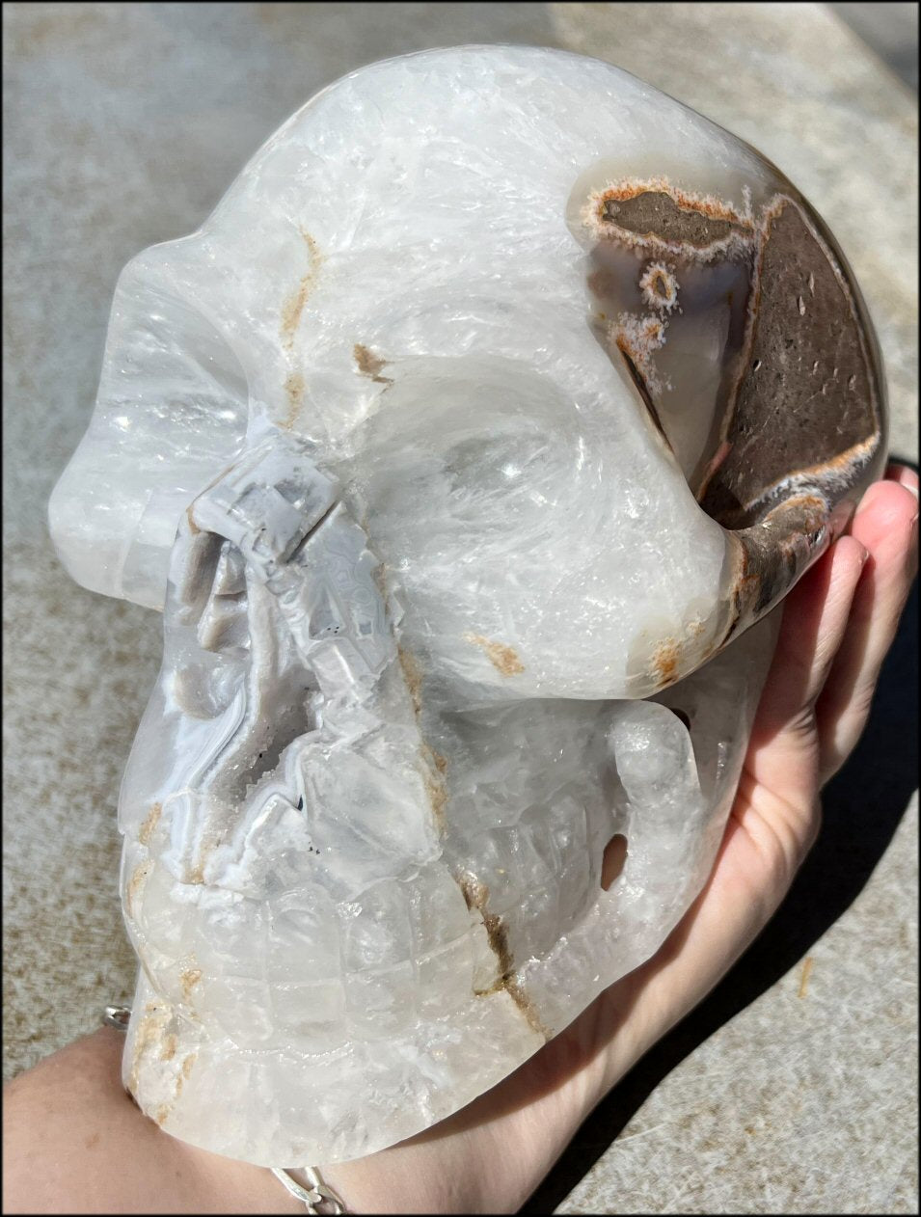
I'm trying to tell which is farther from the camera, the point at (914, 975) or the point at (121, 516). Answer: The point at (914, 975)
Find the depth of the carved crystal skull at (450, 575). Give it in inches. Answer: Roughly 11.3 inches
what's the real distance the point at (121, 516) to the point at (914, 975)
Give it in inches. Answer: Roughly 7.8 inches
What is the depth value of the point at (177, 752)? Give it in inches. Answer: Roughly 11.5 inches
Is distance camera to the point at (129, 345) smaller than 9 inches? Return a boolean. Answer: False
